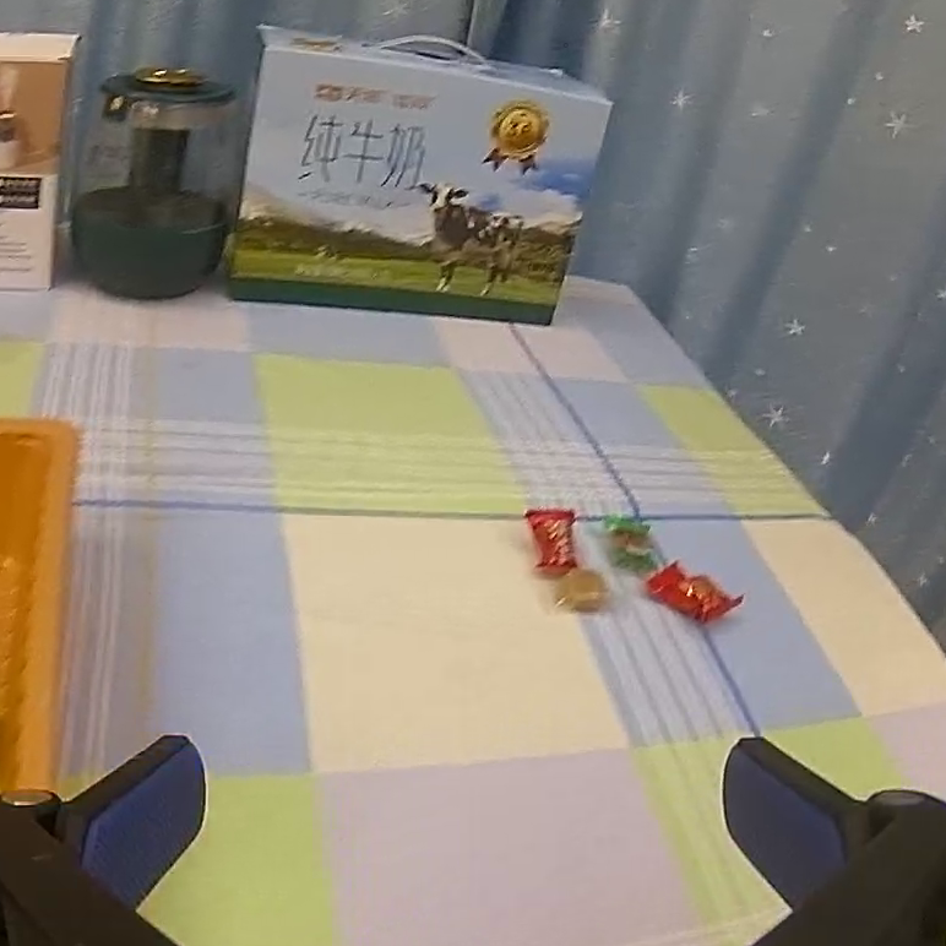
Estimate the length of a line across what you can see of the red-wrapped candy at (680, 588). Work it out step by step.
Physical size ≈ 4.8 cm
Edge pixels: (653, 574), (728, 612)
Size in pixels = √((728 - 653)² + (612 - 574)²) = 84 px
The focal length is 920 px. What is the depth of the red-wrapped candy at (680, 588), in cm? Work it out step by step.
Depth = focal length × physical size / size in pixels = 920 × 4.8 / 84 = 52.6 cm
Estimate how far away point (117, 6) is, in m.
0.801
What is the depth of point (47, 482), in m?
0.366
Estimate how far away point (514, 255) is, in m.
0.725
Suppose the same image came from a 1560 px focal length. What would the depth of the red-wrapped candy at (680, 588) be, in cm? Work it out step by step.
Depth = focal length × physical size / size in pixels = 1560 × 4.8 / 84 = 89.1 cm
